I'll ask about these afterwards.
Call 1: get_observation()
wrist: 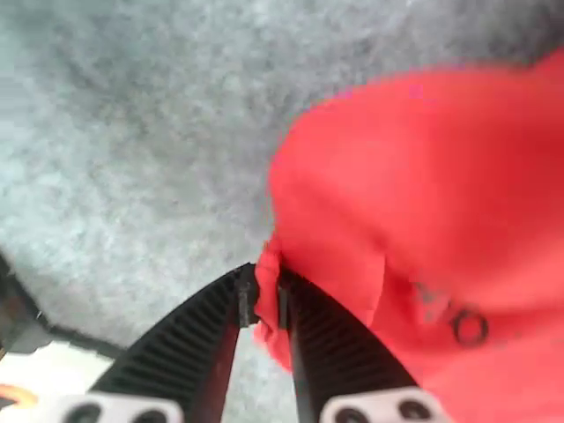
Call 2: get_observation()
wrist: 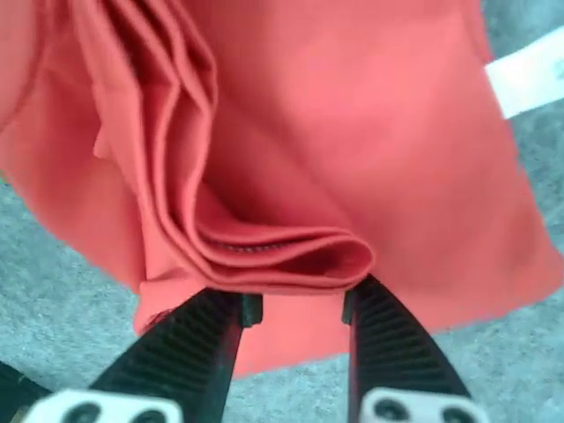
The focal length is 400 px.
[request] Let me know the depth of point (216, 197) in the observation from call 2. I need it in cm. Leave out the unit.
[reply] 12.0
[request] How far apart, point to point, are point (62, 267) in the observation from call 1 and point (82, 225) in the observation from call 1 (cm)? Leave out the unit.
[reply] 3.1
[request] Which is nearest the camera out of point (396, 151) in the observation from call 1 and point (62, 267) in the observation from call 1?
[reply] point (396, 151) in the observation from call 1
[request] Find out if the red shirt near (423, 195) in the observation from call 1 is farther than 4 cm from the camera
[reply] Yes
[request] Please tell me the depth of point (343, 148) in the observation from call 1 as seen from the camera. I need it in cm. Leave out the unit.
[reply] 10.6
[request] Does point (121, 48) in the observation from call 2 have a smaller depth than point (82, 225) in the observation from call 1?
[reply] Yes
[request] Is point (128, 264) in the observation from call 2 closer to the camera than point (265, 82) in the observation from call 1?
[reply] No
